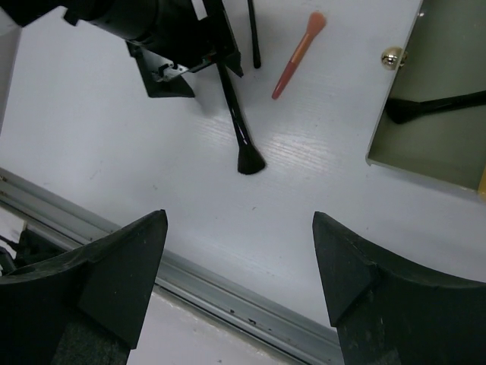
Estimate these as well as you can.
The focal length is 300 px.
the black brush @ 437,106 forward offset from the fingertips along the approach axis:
18.3 cm
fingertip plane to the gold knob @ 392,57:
20.1 cm
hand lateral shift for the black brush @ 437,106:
20.4 cm to the right
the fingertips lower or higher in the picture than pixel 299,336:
Higher
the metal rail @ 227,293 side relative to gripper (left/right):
Left
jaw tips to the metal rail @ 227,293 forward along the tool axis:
6.9 cm
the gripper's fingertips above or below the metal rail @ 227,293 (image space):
Above
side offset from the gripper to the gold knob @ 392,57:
14.6 cm to the right
